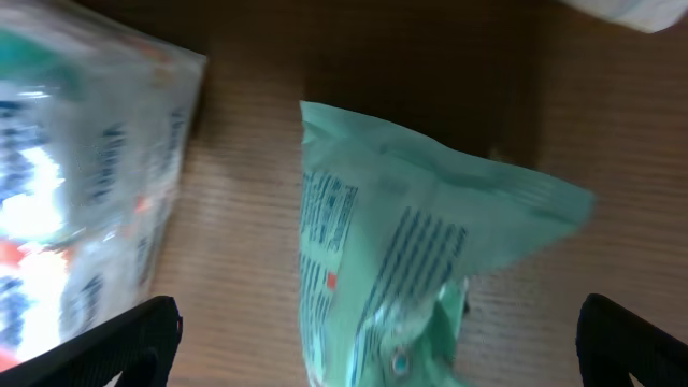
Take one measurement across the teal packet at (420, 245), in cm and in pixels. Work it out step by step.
True span: about 7.1 cm
Opposite edges: (300, 244), (541, 247)
Span in the image = sqrt((541 - 300)^2 + (247 - 244)^2) = 241 px
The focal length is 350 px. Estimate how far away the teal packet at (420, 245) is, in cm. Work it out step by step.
Distance = focal length * true span / span in the image = 350 * 7.1 / 241 = 10.3 cm
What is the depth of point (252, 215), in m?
0.140
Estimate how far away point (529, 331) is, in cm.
14.8
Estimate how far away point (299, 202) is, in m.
0.136
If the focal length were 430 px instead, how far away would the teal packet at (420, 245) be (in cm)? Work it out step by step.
Distance = focal length * true span / span in the image = 430 * 7.1 / 241 = 12.7 cm
